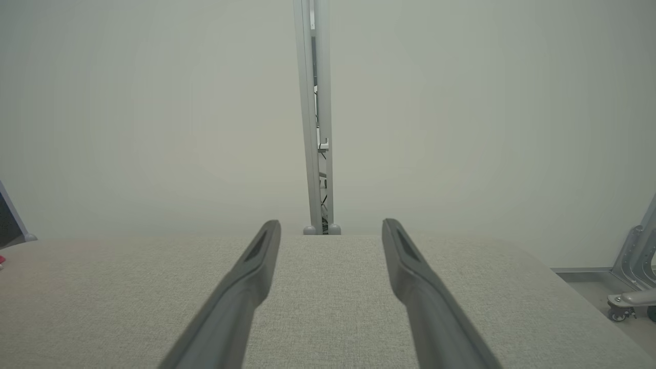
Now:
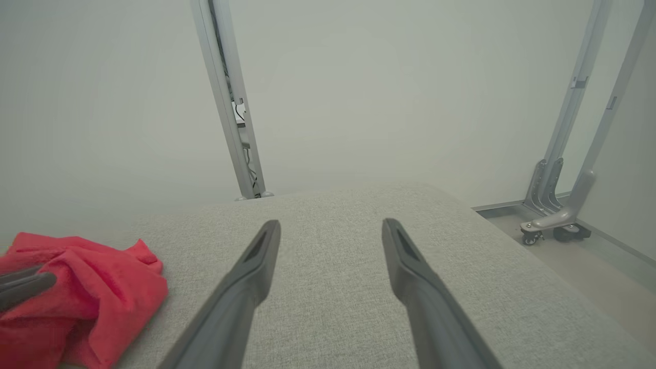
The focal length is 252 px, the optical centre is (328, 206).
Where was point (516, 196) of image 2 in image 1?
[603, 262]
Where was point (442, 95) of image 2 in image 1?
[527, 148]
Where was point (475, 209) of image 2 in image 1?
[555, 270]
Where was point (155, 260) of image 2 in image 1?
hidden
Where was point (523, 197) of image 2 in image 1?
[611, 264]
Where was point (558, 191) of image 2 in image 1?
[654, 263]
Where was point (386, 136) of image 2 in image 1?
[461, 184]
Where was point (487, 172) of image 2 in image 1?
[571, 233]
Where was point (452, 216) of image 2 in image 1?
[546, 290]
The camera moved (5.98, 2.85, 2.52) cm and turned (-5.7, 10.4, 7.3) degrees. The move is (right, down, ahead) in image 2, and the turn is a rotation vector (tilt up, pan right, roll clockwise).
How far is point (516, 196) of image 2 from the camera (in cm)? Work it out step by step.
Match in image 1: (603, 262)
Lens distortion: too large to triangulate
Depth ≈ 90.4 cm
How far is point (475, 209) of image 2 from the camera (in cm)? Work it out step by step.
Match in image 1: (555, 270)
Lens distortion: too large to triangulate
Depth ≈ 89.8 cm
